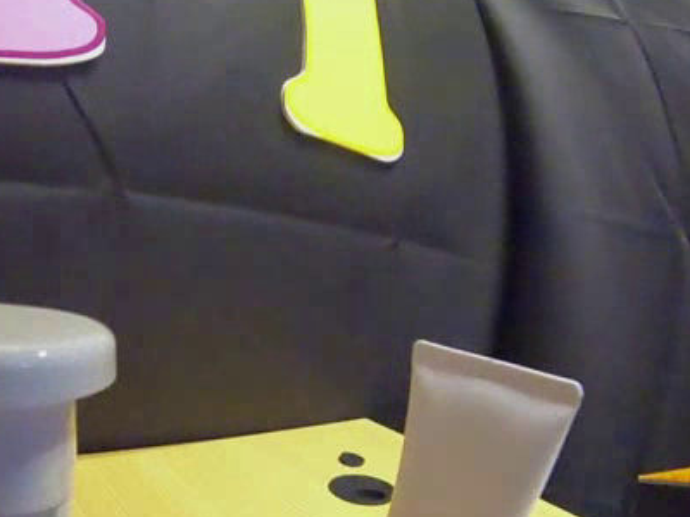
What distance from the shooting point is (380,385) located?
0.624 metres

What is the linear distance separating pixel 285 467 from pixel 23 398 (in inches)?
16.41

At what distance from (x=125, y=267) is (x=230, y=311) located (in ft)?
0.346

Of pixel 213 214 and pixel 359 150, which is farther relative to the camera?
pixel 359 150

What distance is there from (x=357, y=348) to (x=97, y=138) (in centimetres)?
35.2

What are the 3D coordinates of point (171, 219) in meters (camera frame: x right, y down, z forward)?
(-0.122, -0.032, 0.388)

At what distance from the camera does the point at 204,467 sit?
0.410m

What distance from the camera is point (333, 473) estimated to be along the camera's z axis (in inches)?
17.63

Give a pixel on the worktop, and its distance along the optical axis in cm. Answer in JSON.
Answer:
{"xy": [200, 516], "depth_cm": 32.7}

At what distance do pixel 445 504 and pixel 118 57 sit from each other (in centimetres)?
34.2

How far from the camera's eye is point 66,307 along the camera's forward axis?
13.60 inches

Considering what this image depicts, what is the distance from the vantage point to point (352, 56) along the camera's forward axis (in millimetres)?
501

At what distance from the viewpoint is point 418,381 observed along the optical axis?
0.171 metres

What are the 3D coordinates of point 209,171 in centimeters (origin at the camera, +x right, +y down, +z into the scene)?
(-9.4, -7.3, 40.2)

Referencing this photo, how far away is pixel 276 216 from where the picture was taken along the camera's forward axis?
1.500 feet

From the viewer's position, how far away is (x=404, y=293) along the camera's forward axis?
605 millimetres

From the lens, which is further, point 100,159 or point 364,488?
point 364,488

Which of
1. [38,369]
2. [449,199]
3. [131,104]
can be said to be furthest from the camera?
[449,199]
